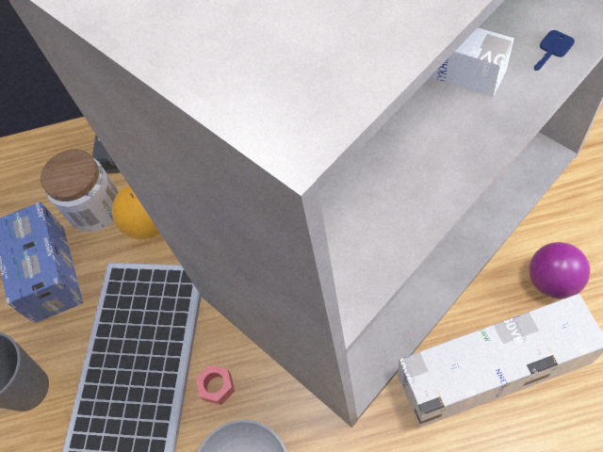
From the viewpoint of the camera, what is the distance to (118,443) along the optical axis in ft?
2.48

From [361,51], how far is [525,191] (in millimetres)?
583

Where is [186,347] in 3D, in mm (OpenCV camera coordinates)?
(-139, 146, 800)

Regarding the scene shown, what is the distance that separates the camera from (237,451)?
745 millimetres

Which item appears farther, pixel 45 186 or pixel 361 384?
pixel 45 186

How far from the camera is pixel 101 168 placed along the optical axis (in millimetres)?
861

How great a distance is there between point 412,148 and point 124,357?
43.6 centimetres

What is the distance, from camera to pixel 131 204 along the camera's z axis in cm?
83.8

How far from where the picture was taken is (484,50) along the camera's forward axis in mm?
587

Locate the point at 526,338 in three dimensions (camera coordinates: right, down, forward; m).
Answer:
(0.239, 0.120, 0.703)

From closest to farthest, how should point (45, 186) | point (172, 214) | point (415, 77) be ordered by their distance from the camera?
point (415, 77) → point (172, 214) → point (45, 186)

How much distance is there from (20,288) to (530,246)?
627mm

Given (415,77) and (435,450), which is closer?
(415,77)

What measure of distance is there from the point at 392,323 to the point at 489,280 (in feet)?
0.44

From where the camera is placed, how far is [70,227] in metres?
0.92

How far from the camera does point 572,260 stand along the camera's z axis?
2.434 feet

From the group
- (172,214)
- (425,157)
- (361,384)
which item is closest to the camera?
(172,214)

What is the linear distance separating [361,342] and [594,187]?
1.205 ft

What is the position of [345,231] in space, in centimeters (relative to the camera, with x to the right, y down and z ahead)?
(3.8, 0.4, 56.9)

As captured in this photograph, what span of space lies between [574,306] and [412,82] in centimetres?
48.8

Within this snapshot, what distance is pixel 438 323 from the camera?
0.79 metres

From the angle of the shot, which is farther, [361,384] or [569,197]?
[569,197]

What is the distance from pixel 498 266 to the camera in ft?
2.68
